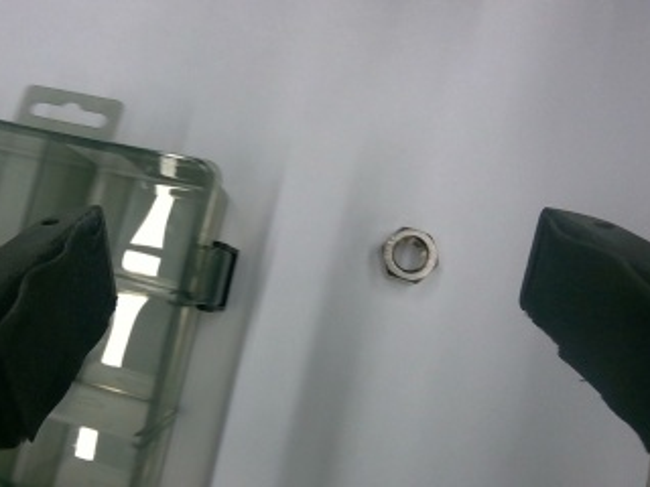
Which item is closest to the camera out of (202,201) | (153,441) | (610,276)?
(610,276)

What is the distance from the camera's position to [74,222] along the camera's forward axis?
7.7 centimetres

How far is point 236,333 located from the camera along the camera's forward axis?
0.18 meters

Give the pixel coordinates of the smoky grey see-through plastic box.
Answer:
(9, 234)

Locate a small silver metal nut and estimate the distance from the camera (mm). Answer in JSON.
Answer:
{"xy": [411, 252], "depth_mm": 189}

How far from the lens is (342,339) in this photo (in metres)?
0.18

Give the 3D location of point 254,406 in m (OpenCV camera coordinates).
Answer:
(-0.029, 0.068, 0.180)

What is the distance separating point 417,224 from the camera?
0.19 metres

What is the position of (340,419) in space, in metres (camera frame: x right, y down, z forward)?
(0.006, 0.071, 0.180)

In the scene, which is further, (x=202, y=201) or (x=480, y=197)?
(x=480, y=197)

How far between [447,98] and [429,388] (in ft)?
0.41

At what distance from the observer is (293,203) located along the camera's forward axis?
0.19 metres

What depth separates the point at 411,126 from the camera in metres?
0.20

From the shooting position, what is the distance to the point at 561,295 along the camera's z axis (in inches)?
3.36

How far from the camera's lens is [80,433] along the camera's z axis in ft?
0.58

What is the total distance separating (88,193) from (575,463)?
23.1 centimetres

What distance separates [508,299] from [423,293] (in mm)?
34

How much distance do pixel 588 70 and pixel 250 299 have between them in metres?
0.18

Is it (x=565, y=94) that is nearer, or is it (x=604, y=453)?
(x=604, y=453)
